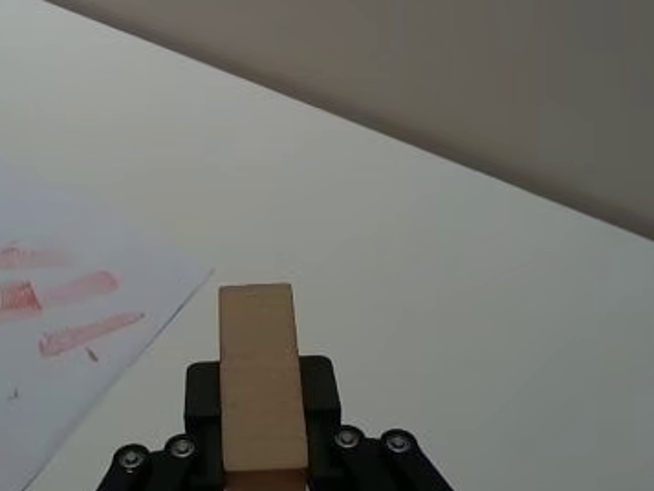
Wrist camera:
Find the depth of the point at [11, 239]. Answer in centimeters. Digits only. 30.7
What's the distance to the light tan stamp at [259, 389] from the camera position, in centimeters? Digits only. 15.6
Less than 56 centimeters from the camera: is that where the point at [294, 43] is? Yes.
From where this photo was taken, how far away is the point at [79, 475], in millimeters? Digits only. 252
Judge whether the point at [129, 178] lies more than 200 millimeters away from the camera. Yes.
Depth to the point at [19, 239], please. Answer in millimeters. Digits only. 308
